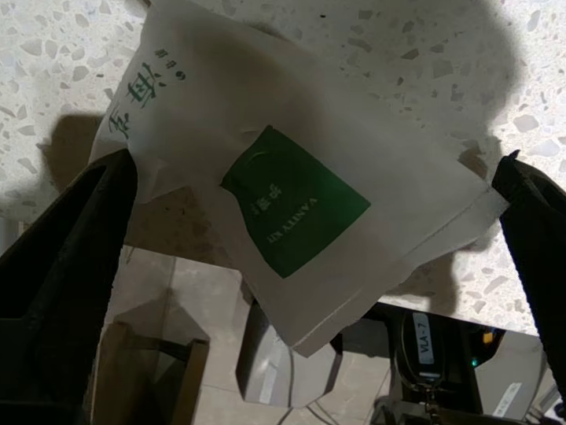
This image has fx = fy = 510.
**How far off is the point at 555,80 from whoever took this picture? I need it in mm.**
130 mm

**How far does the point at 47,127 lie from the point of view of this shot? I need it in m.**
0.142 m

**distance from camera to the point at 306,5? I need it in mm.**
124 mm

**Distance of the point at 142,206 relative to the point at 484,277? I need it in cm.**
10.6 cm

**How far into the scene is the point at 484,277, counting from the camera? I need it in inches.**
6.2 in

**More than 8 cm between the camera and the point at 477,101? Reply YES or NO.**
YES

